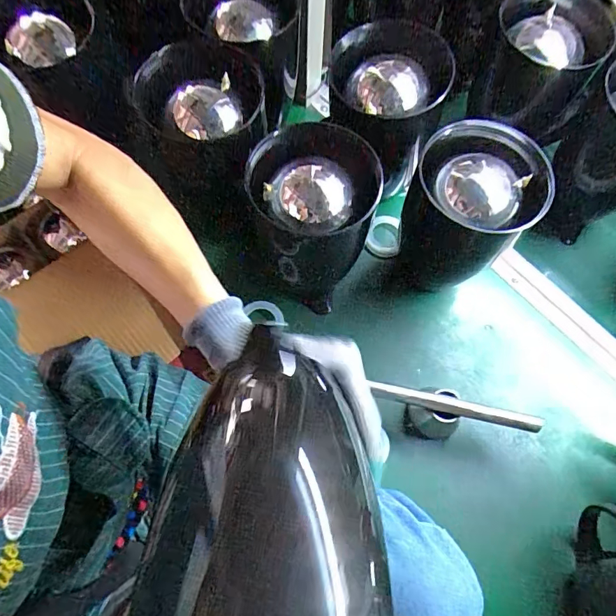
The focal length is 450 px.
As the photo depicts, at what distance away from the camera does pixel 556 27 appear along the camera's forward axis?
53.9 centimetres

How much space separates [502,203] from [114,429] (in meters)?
0.433

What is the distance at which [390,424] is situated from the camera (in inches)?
21.18

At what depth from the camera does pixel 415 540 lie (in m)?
0.374

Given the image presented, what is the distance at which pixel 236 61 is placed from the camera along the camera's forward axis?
483 mm

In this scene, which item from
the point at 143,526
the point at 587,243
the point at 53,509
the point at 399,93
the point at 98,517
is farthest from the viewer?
the point at 587,243

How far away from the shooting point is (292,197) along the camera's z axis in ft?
1.526

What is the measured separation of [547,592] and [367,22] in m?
0.648

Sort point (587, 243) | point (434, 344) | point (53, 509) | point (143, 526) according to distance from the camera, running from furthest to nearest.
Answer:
point (587, 243) → point (434, 344) → point (143, 526) → point (53, 509)

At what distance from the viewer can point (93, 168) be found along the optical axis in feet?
1.126

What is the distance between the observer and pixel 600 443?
1.715ft

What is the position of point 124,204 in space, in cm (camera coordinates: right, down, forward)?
(-13.4, -7.5, 33.4)

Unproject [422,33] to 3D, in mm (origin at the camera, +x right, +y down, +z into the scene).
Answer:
(130, -306, 523)

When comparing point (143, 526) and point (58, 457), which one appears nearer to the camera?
point (58, 457)

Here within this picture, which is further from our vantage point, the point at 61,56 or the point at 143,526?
the point at 61,56

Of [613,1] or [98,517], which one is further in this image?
[613,1]

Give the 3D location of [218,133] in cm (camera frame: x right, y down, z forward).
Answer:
(-9.4, -18.3, 48.6)

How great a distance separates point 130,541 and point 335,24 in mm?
606

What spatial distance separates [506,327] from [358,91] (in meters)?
0.342

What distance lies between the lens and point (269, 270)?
53.8 cm

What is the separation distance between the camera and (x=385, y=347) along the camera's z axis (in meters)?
0.589

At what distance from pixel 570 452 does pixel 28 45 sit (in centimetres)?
77.8

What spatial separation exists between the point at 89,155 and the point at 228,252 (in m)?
0.211
